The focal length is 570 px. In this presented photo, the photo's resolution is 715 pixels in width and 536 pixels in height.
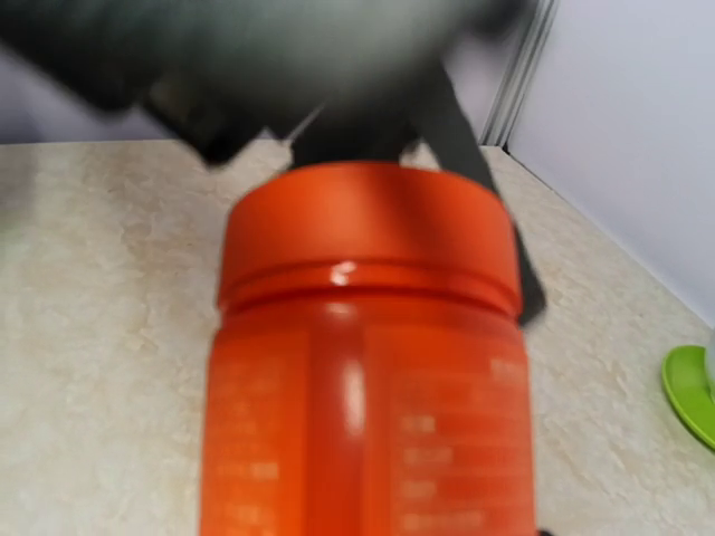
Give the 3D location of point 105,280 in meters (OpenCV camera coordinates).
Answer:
(-0.193, 0.010, 0.425)

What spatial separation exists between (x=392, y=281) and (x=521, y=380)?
0.02m

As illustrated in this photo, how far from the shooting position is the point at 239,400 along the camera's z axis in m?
0.07

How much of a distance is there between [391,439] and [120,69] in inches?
3.25

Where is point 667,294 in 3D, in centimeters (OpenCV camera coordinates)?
(37.8, 3.1, 62.9)

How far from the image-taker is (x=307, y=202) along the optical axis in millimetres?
74

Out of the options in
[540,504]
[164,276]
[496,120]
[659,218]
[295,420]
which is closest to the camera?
[295,420]

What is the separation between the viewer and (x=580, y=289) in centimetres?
58.6

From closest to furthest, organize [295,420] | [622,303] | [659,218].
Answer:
[295,420], [622,303], [659,218]

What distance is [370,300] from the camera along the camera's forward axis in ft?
0.22

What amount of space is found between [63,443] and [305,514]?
0.998ft

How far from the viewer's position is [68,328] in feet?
1.24

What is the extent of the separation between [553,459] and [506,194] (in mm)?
430

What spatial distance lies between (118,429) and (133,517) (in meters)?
0.06

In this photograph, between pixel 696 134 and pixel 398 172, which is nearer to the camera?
pixel 398 172

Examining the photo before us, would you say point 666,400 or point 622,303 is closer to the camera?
point 666,400

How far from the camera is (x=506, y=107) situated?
35.07 inches

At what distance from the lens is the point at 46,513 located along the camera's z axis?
0.882 feet

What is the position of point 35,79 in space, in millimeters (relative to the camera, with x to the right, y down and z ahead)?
(-356, -212, 575)

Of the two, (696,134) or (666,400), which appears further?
(696,134)

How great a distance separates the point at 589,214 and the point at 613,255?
4.93 inches

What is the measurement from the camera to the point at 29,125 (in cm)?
60.0

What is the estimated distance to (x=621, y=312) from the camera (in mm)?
569
